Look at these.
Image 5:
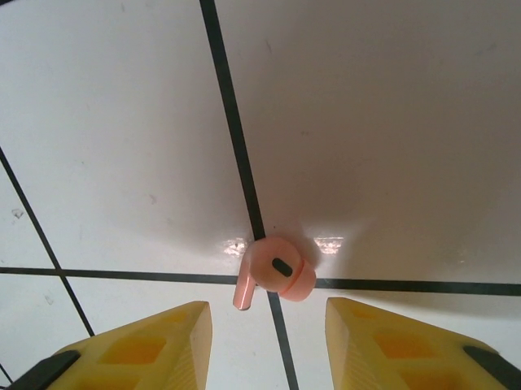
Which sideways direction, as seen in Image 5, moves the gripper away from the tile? Right.
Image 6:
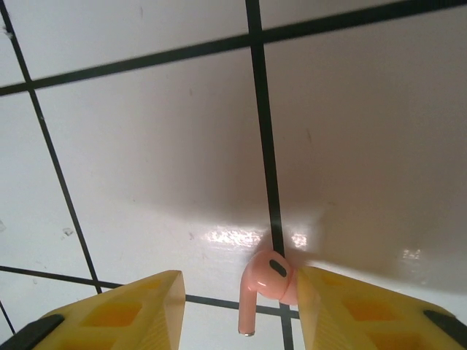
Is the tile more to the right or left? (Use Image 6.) Left.
